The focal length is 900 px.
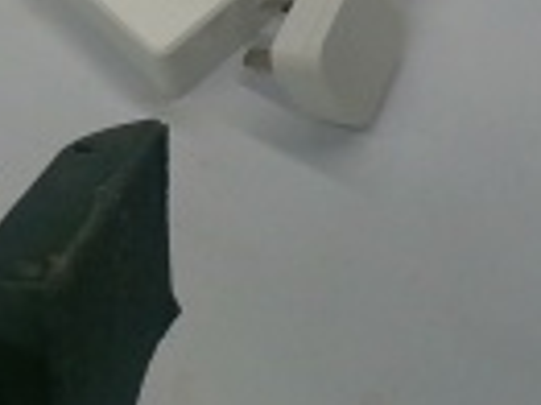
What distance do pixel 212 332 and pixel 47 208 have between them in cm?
15.7

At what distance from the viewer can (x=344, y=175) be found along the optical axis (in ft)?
0.816

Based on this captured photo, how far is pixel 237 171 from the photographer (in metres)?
0.251

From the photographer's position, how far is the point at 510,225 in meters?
0.240

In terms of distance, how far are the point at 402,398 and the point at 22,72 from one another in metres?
0.143

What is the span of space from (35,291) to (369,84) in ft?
0.598

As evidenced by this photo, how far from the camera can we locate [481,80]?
25.6cm

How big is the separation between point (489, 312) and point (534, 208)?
3.2cm

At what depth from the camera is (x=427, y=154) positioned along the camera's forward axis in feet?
0.819

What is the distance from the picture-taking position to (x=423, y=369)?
0.229 m

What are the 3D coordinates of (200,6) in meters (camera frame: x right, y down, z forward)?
(-0.019, -0.053, 0.243)

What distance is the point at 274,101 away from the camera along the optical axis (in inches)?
10.17

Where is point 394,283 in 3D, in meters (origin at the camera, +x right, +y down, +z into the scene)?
(0.033, 0.021, 0.237)

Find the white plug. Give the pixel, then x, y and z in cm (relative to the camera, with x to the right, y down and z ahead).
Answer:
(332, 51), at (1.6, -3.9, 22.7)

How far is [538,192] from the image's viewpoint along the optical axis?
0.243m
